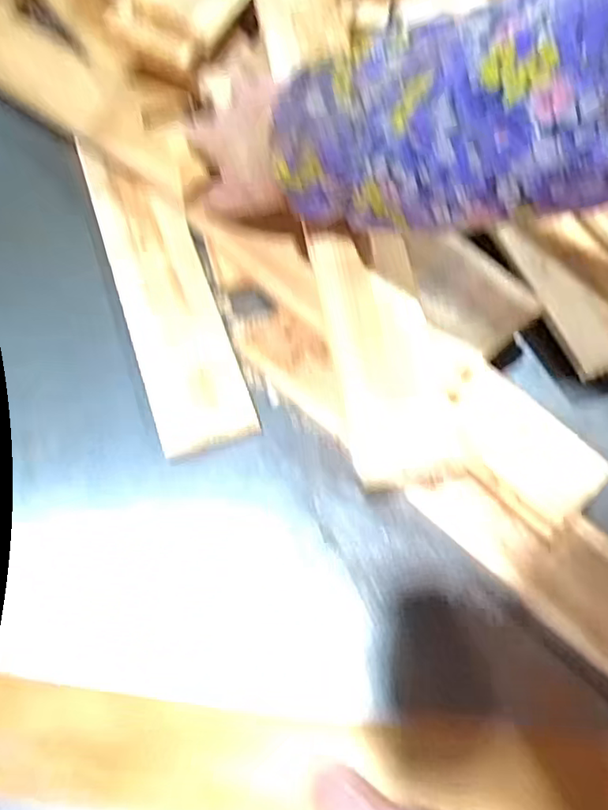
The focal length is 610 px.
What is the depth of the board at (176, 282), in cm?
55.9
